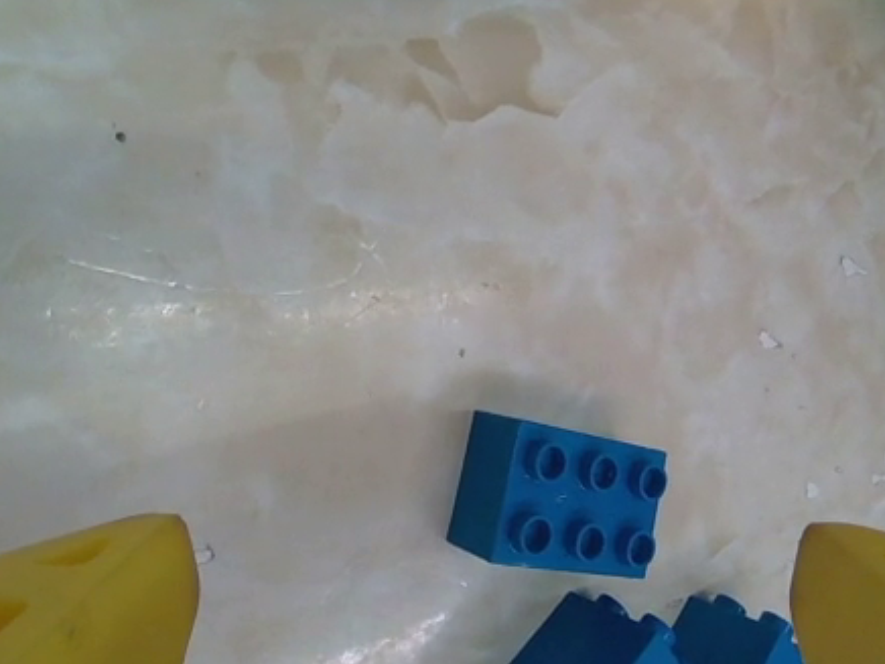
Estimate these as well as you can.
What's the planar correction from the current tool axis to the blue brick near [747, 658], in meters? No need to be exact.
Right 0.07 meters / down 0.11 meters.
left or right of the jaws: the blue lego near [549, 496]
Right.
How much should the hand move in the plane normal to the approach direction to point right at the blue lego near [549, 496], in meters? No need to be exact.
Right 0.01 meters / down 0.05 meters.
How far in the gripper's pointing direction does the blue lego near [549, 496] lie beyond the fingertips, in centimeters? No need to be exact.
7 centimeters.
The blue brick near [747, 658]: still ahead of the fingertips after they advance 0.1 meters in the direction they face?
No.
